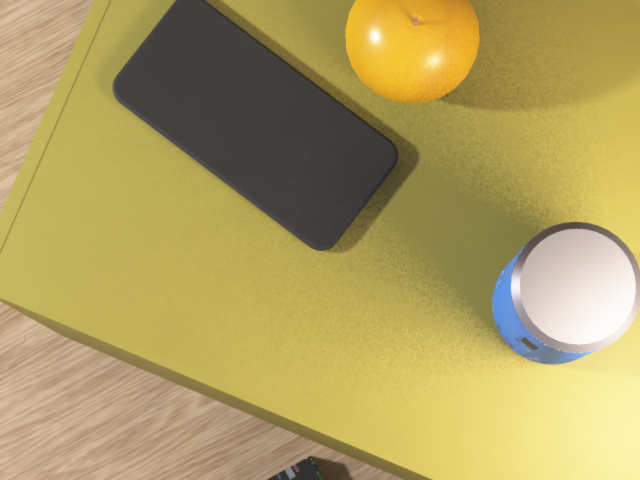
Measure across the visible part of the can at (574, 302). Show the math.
Physical size ≈ 6.5 cm
Opposite edges: (521, 249), (613, 341)
Size in pixels = √((613 − 521)² + (341 − 249)²) = 130 px
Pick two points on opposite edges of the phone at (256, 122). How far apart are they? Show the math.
Physical size ≈ 15.3 cm
Opposite edges: (146, 39), (364, 204)
Size in pixels = √((364 − 146)² + (204 − 39)²) = 273 px
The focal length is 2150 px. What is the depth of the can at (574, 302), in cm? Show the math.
Distance = focal length × physical size / size in pixels = 2150 × 6.5 / 130 = 107.5 cm
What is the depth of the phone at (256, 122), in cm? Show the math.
Distance = focal length × physical size / size in pixels = 2150 × 15.3 / 273 = 120.5 cm
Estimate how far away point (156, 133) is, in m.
1.205
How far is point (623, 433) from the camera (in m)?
1.187
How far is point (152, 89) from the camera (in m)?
1.199
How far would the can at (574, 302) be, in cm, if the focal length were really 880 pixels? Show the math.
Distance = focal length × physical size / size in pixels = 880 × 6.5 / 130 = 44.0 cm
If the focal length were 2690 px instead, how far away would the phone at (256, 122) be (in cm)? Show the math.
Distance = focal length × physical size / size in pixels = 2690 × 15.3 / 273 = 150.8 cm
